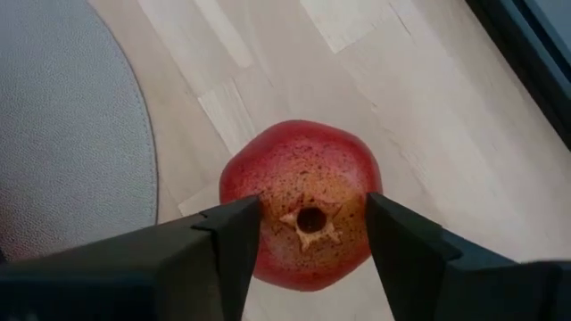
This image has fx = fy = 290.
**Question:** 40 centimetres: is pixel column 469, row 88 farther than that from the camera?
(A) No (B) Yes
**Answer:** A

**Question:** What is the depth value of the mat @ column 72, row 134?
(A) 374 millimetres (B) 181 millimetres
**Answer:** B

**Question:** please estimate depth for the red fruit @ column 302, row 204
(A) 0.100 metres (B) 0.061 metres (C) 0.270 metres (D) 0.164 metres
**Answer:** A

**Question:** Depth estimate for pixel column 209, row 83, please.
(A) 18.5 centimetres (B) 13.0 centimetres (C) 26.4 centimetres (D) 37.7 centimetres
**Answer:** A

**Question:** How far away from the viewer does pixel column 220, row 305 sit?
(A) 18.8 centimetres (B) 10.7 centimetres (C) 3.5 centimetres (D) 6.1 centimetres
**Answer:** D

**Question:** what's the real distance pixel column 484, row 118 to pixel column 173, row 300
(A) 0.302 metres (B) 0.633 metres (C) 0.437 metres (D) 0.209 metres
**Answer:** D

